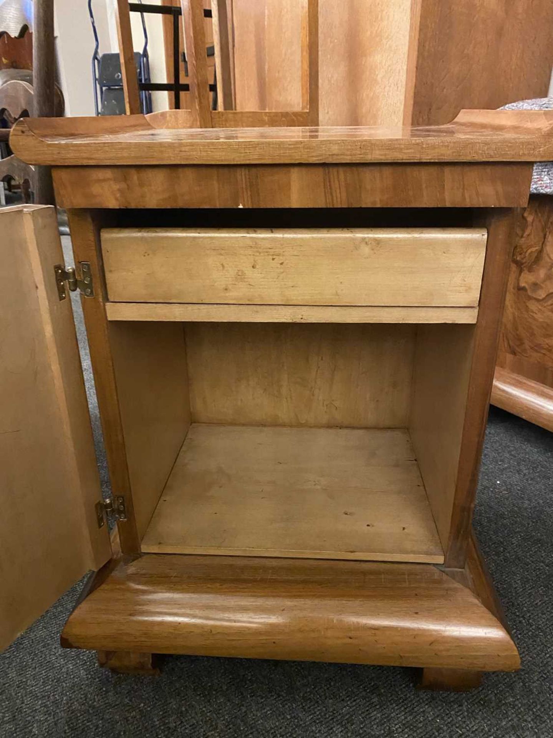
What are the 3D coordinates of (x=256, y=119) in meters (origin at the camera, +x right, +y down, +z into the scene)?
(-0.04, -0.48, 1.02)

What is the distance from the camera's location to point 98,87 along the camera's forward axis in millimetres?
3619

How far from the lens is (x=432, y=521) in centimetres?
68

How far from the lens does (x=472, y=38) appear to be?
3.05 feet

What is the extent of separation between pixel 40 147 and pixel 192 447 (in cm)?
55

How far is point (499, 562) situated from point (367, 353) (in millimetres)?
371

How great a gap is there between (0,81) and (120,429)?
2.08 metres

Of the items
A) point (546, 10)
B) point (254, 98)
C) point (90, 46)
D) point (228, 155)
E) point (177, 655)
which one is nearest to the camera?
point (228, 155)

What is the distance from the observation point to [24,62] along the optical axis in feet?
9.12

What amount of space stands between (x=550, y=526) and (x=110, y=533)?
0.66m

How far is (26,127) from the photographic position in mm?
432

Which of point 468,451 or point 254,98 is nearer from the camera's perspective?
point 468,451

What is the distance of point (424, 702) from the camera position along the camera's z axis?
567 millimetres

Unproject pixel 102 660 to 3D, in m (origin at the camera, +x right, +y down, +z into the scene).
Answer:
(-0.19, 0.33, 0.59)

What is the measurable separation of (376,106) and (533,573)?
871mm

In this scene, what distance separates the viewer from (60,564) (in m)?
0.58

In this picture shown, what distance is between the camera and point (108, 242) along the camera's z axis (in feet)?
1.63

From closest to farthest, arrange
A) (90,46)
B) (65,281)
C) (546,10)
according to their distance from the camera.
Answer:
(65,281), (546,10), (90,46)

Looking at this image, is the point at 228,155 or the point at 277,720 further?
the point at 277,720

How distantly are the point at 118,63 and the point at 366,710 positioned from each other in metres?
3.74

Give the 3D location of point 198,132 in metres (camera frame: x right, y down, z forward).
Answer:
(-0.09, -0.28, 0.63)

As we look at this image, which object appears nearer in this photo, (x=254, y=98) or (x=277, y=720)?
(x=277, y=720)

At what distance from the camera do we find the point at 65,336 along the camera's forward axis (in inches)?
20.9
